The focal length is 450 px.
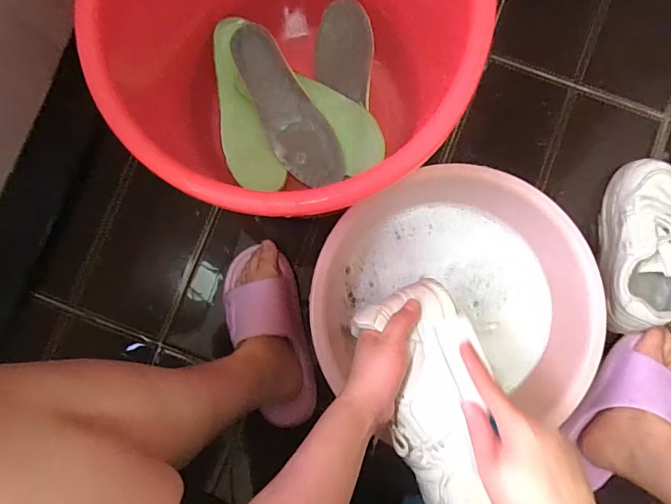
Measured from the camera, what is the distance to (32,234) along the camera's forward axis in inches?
23.35

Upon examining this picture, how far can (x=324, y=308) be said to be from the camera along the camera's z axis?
0.54m

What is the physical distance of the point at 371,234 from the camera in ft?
2.05

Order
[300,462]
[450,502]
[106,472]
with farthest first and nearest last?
[450,502], [300,462], [106,472]

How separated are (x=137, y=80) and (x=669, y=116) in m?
0.77

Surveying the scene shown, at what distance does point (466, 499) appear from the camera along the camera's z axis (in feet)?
1.39

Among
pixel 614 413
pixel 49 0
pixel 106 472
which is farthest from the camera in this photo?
pixel 614 413

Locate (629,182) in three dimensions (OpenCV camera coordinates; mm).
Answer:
(414, -98, 631)

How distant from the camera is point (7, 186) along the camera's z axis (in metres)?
0.53

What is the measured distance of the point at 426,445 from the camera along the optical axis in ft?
1.43

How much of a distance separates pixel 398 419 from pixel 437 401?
0.142ft

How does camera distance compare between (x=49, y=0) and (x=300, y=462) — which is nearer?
(x=300, y=462)

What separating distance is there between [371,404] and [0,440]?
271mm

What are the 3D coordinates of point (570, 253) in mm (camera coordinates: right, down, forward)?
(288, 1, 550)

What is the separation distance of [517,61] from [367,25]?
307 millimetres

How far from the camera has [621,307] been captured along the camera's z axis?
603 millimetres

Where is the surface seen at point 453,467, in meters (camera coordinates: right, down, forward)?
(0.112, 0.203, 0.424)

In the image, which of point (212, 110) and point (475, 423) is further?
point (212, 110)

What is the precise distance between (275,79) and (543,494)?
506mm

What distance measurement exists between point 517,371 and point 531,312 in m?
0.08

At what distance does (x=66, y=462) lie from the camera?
268 mm

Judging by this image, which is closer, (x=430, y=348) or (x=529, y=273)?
(x=430, y=348)

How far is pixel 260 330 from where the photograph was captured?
0.61 m
